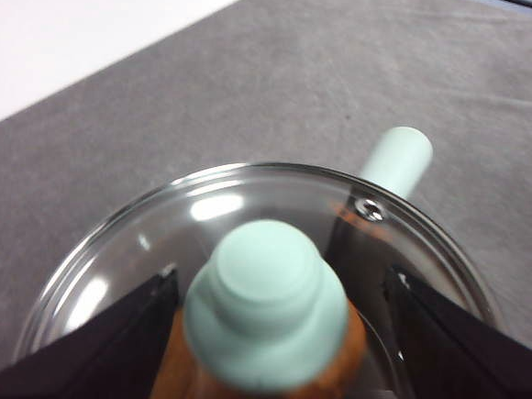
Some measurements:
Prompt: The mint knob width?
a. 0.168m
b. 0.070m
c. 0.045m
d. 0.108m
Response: c

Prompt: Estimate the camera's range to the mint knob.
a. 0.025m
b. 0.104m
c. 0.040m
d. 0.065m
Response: b

